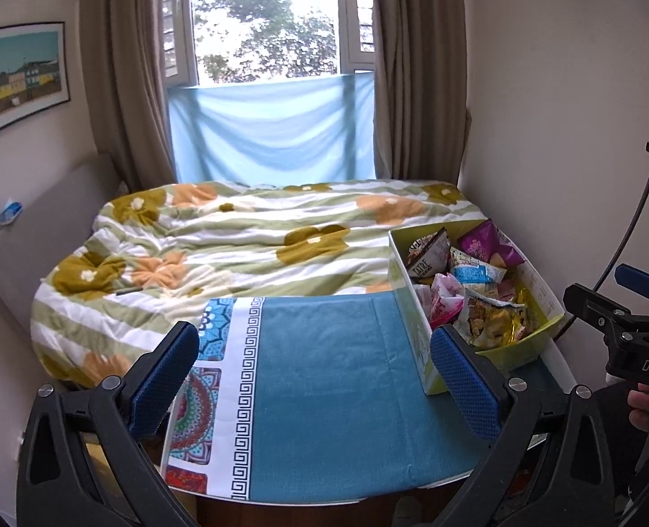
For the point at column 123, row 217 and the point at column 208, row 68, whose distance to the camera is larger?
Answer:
The point at column 208, row 68.
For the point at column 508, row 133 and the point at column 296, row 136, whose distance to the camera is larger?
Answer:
The point at column 296, row 136.
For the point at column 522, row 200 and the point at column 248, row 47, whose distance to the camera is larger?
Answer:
The point at column 248, row 47.
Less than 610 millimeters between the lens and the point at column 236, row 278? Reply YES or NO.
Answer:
NO.
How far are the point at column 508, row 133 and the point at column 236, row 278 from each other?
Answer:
1339 millimeters.
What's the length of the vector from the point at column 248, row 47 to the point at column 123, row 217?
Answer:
1102 millimeters.
